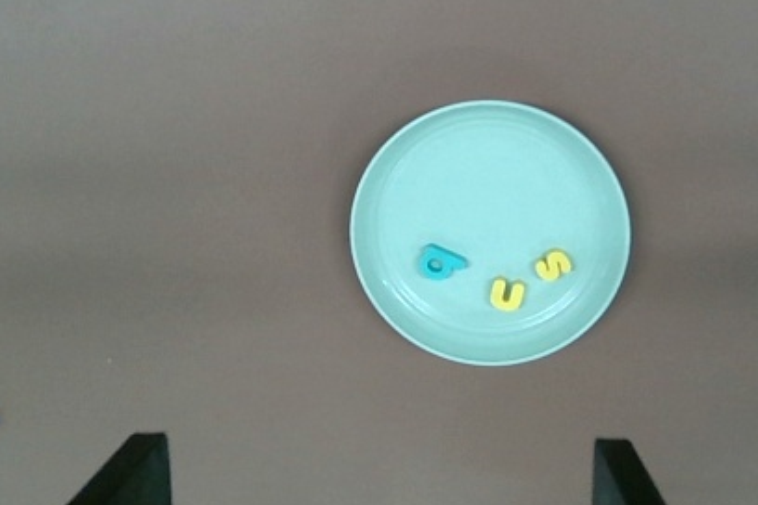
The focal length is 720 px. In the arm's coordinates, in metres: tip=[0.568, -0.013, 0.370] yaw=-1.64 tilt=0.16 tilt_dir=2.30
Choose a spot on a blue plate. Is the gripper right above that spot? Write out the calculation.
Blue plate: at (487, 190)
Spot straight below the gripper: (472, 158)
Offset right in the picture ≈ 0.012 m
Offset up in the picture ≈ -0.024 m
Picture right, in the arm's axes = (cos(yaw), sin(yaw)) = (cos(-1.64), sin(-1.64)) = (-0.069, -0.998)
Picture up, in the arm's axes = (-sin(yaw), cos(yaw)) = (0.998, -0.069)
Move = offset right × picture right + offset up × picture up = 0.012 × (-0.069, -0.998) + (-0.024) × (0.998, -0.069) = (-0.025, -0.010) m
Goal = tip + move = (0.568, -0.013) + (-0.025, -0.010) = (0.543, -0.023) m
Distance to move = √((-0.025)² + (-0.010)²) = 0.027 m
Lined up (within 0.02 m)? 0.027 ≥ 0.02, so no
